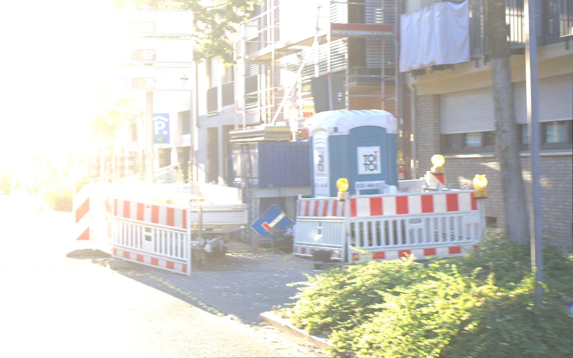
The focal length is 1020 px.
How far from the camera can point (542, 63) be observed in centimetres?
1786

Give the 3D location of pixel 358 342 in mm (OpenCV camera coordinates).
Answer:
(578, 1303, 8035)

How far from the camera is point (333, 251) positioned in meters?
15.4

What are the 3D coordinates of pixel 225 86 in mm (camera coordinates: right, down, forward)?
(-2281, -3374, 39214)

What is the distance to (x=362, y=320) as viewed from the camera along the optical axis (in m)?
8.51

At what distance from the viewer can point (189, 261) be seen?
13.8m

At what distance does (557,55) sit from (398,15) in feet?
21.8

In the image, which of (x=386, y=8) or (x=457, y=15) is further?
(x=386, y=8)

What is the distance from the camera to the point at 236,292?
12.2 m

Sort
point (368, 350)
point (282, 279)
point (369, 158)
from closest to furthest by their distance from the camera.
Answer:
point (368, 350) → point (282, 279) → point (369, 158)

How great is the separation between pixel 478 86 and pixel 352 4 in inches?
140

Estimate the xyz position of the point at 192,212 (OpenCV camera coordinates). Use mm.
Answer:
(-1247, 502, 13835)

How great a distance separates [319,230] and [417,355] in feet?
30.2

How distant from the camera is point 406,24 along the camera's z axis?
22.6m

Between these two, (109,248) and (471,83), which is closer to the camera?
(109,248)

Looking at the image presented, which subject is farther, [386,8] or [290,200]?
[386,8]

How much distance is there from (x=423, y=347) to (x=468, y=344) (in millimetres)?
492

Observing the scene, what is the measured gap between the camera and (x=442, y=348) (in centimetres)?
652

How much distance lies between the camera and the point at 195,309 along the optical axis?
11034 mm

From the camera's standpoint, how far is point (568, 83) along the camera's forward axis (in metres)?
17.6

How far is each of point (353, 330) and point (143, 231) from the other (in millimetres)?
6938

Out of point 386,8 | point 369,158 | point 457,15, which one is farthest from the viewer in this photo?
point 386,8

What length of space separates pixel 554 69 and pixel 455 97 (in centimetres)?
406
